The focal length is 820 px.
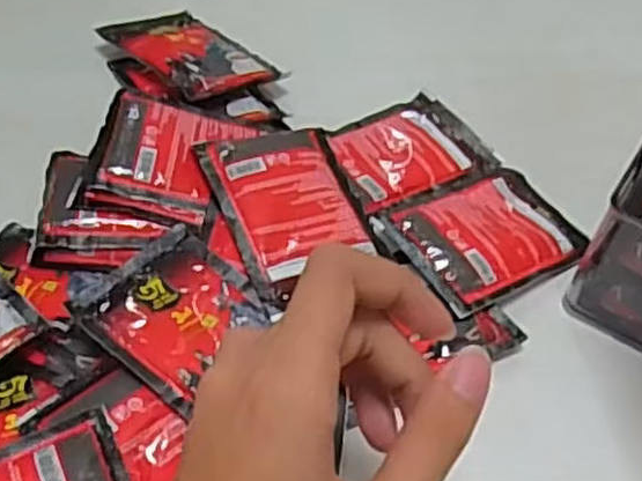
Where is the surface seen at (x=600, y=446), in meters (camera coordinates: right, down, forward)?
(0.113, 0.084, 0.340)

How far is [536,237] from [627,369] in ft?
0.24

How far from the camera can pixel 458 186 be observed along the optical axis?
0.43 meters

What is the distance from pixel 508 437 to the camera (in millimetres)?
337

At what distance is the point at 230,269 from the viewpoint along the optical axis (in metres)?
0.35

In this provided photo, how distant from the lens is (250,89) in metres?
0.46

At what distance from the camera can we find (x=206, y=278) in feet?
1.15

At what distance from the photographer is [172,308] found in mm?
334

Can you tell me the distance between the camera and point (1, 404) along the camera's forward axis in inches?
12.39

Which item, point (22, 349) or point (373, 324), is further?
point (22, 349)

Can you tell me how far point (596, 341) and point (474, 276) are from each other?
62mm

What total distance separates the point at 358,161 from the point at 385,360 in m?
0.19

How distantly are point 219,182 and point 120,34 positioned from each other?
0.507 feet

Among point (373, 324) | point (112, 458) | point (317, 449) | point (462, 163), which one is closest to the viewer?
point (317, 449)

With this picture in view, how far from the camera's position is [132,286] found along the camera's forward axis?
1.116 feet

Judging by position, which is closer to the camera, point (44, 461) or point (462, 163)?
point (44, 461)

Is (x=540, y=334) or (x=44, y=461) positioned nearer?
(x=44, y=461)

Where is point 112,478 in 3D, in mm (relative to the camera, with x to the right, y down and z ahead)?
(-74, 84, 284)

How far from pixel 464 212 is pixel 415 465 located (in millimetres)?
193

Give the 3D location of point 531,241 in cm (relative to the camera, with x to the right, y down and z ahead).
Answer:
(10.1, 0.0, 40.3)

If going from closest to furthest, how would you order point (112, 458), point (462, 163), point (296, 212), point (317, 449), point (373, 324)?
point (317, 449), point (373, 324), point (112, 458), point (296, 212), point (462, 163)

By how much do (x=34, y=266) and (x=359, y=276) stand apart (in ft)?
0.60

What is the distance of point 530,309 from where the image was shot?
0.38 metres
